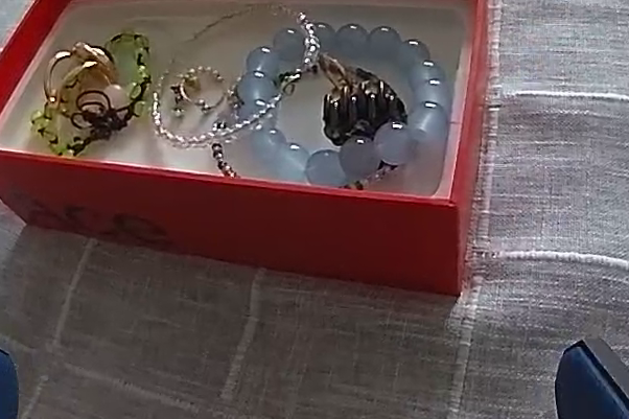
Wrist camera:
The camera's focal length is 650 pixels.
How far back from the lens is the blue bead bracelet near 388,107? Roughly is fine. 180 mm
